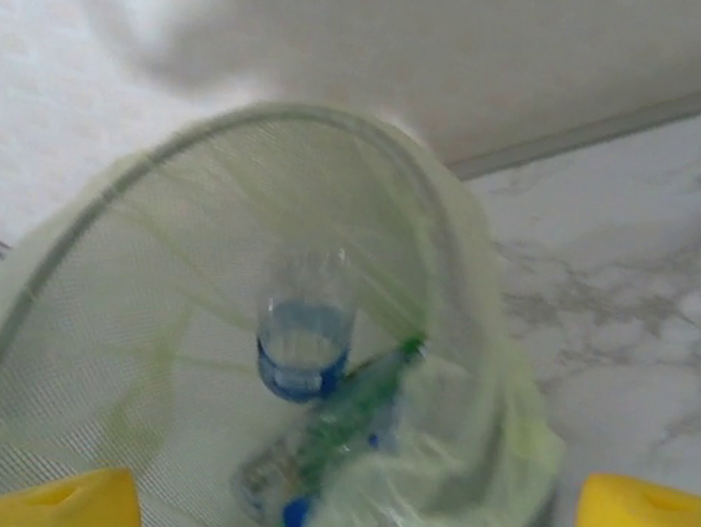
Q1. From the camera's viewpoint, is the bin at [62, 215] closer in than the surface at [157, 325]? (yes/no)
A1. Yes.

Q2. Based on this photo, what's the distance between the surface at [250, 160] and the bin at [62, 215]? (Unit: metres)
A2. About 0.110 metres.

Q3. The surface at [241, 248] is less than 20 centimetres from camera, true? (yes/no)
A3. No.

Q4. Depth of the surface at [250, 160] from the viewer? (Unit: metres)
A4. About 0.317 metres.

